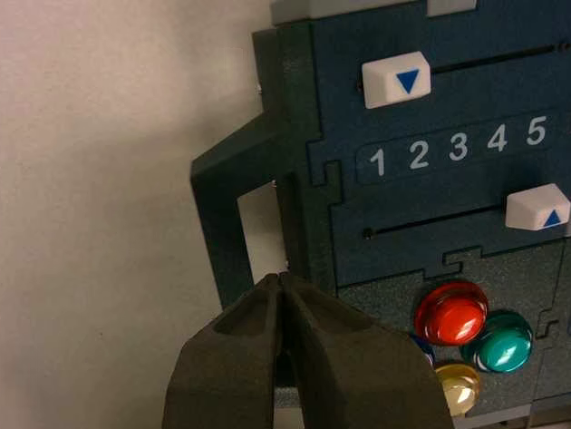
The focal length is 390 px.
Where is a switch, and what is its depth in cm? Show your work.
Pixel: (394, 76)
Endpoints: (364, 86), (430, 71)
Span in pixels = sqrt((430 - 364)**2 + (86 - 71)**2) = 68 px
Real span ~ 1.9 cm
Distance from the camera = focal length * real span / span in pixels = 390 * 1.9 / 68 = 10.9 cm
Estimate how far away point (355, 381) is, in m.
0.07
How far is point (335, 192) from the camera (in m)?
0.14
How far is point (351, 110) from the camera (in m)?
0.13
